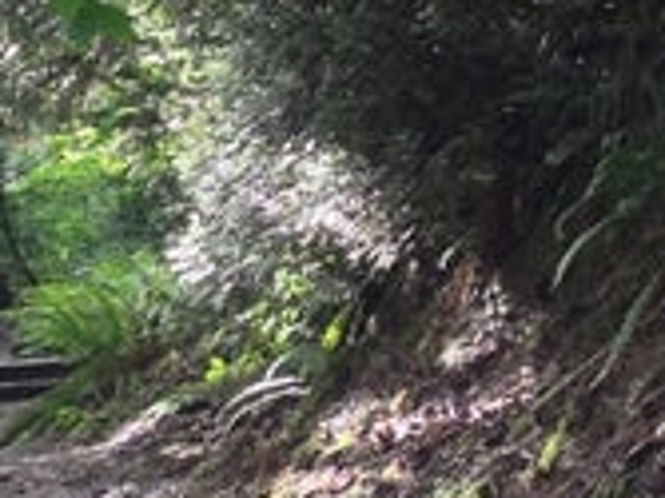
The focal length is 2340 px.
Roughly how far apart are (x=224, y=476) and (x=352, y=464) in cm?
173

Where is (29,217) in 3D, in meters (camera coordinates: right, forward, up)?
(-4.16, 32.09, 0.44)

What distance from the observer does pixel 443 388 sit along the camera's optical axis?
33.4 feet

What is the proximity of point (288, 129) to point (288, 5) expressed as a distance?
31.1 inches

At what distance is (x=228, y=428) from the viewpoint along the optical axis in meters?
12.5

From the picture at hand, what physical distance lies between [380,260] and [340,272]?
388mm

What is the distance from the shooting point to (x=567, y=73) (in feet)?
31.0

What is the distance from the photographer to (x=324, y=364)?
37.9 feet

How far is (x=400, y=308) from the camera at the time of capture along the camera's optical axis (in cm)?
1133

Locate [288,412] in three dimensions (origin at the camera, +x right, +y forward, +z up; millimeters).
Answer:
(-220, 11708, -813)

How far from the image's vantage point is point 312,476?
1058 centimetres

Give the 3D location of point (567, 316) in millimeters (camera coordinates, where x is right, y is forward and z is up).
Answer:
(920, 9410, -268)

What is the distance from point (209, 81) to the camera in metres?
13.0

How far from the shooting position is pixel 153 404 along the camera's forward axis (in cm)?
1533

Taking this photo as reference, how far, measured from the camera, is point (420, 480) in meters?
9.35

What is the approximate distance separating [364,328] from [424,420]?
159 cm

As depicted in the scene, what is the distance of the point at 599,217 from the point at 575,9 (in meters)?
0.86
